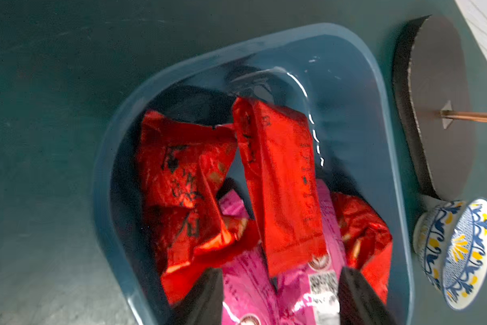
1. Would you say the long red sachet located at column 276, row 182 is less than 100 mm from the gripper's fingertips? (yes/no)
Yes.
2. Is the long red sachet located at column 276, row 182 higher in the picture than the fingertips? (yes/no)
Yes.
